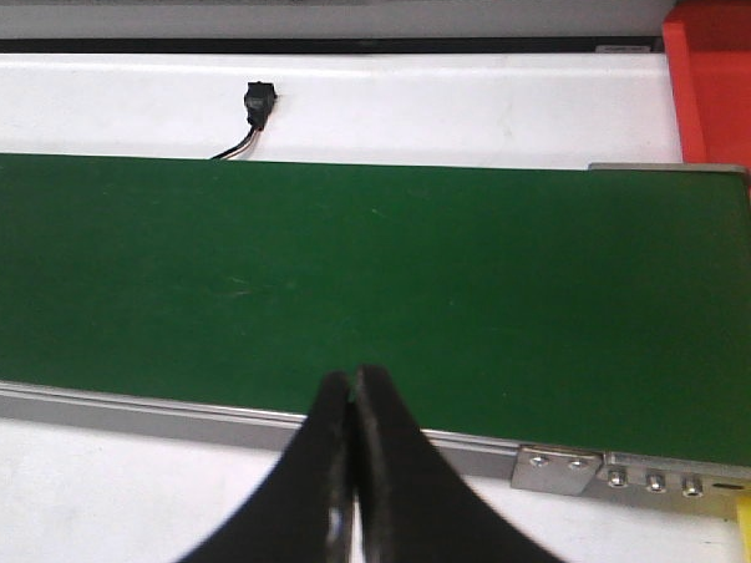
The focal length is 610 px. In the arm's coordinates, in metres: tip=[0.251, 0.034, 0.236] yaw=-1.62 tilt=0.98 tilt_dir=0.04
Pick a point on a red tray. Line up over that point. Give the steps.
Red tray: at (711, 79)
Going straight down, the gripper lands at: (419, 558)
Gap right in the image ≈ 0.226 m
Gap up in the image ≈ 0.308 m
Image right, in the arm's axes = (cos(yaw), sin(yaw)) = (cos(-1.62), sin(-1.62)) = (-0.049, -0.999)
Image up, in the arm's axes = (-sin(yaw), cos(yaw)) = (0.999, -0.049)
Move = gap right × image right + gap up × image up = 0.226 × (-0.049, -0.999) + 0.308 × (0.999, -0.049) = (0.297, -0.241) m
Target = tip + move = (0.251, 0.034) + (0.297, -0.241) = (0.548, -0.207) m
Distance to move = √(0.297² + (-0.241)²) = 0.382 m
Lined up before moving (within 0.02 m)? 0.382 ≥ 0.02, so no
